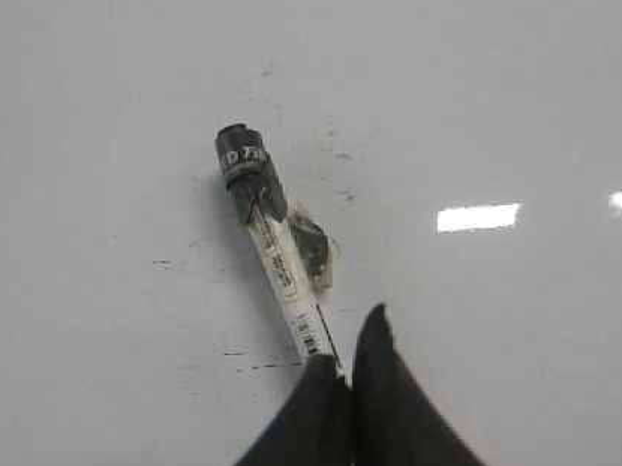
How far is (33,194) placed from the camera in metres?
0.325

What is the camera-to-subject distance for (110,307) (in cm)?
32.0

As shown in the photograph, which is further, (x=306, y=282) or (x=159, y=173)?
(x=159, y=173)

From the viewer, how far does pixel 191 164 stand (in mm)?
320

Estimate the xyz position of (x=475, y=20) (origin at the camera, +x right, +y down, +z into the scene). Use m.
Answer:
(0.071, -0.091, 0.313)

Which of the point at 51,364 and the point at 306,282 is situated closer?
the point at 306,282

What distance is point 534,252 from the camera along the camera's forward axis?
30.5 cm

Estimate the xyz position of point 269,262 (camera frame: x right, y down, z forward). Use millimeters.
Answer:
(-16, 12, 288)

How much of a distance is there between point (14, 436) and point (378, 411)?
0.883 ft

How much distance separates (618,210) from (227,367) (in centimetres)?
17.9

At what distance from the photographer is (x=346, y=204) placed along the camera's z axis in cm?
31.2

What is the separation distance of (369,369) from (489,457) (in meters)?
0.222

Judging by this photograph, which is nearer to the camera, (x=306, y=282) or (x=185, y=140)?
(x=306, y=282)

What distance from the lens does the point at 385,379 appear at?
10.0 cm

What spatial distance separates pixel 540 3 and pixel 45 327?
25.2cm

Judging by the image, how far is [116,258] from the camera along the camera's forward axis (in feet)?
1.052

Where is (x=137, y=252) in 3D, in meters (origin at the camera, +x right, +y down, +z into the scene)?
(-0.074, 0.008, 0.320)

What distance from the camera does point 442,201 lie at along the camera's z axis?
30.9 cm

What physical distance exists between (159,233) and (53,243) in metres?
0.046

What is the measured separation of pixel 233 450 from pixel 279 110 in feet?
0.477

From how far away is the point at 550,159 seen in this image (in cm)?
30.7
